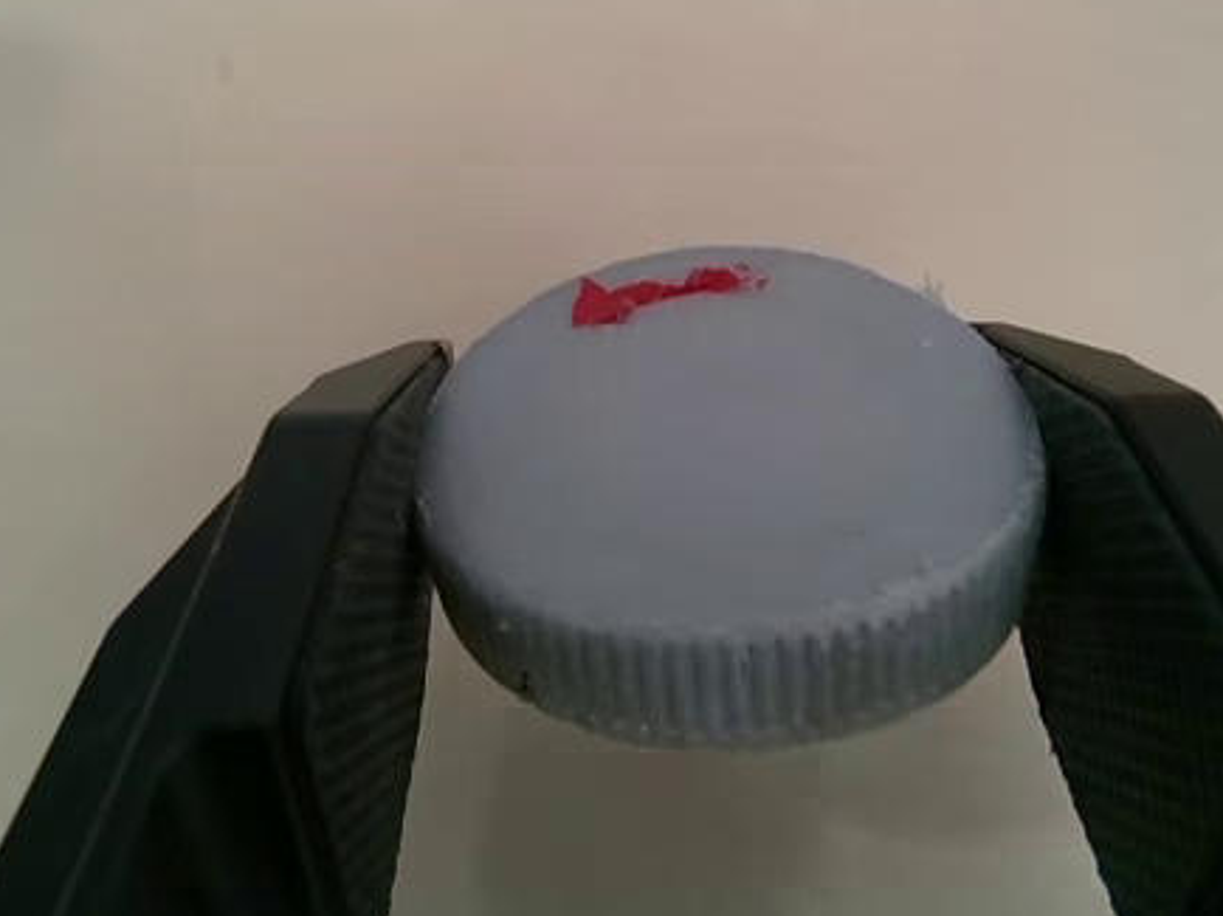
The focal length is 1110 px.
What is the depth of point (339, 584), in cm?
6.4
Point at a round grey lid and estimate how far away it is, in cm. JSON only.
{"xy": [734, 446], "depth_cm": 7.9}
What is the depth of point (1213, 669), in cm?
6.1
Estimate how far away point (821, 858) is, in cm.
8.5
